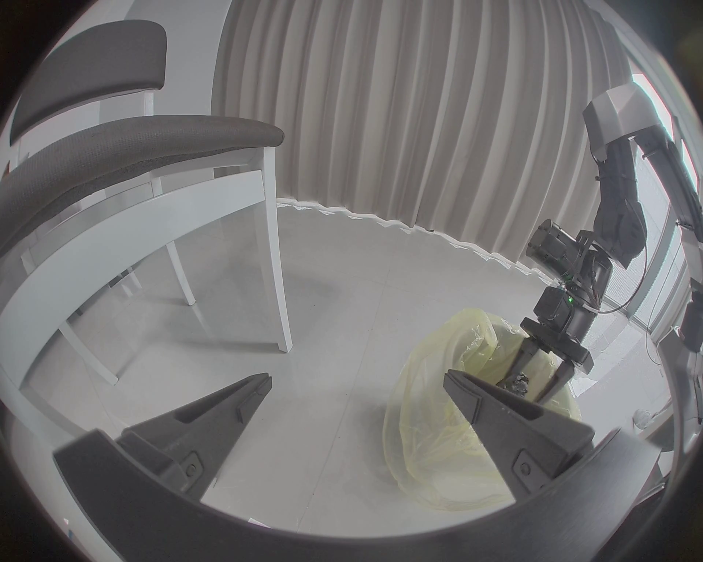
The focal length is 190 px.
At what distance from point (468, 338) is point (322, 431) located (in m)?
0.314

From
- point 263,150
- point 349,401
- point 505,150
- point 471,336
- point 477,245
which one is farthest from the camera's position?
point 477,245

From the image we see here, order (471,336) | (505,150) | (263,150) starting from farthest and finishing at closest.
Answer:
(505,150) > (471,336) > (263,150)

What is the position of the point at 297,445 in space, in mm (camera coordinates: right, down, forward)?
(-100, 308, 276)

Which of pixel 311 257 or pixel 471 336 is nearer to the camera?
pixel 471 336

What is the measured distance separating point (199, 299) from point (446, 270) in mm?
1030

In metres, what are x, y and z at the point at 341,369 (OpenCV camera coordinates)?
(-0.024, 0.209, 0.422)

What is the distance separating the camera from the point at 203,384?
324 millimetres

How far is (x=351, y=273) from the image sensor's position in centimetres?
74.1

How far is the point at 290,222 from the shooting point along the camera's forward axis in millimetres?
1111

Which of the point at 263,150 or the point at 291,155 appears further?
the point at 291,155

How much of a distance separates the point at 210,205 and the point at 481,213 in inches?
54.45

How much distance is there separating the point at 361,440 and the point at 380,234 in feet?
3.314

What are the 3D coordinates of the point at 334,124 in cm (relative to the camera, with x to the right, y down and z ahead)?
(-10.3, -98.3, 98.3)

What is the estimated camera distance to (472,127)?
79.4cm

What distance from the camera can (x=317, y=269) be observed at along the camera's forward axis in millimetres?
739

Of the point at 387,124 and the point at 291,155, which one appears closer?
the point at 387,124

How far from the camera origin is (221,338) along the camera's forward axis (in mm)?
430

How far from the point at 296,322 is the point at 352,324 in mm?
160

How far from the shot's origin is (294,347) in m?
0.454

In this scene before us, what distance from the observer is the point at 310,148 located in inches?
45.39

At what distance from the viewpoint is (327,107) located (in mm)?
958

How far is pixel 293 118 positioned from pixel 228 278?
1232 mm
